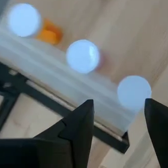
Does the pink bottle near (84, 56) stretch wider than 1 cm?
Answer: Yes.
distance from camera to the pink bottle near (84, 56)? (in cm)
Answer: 12.8 cm from the camera.
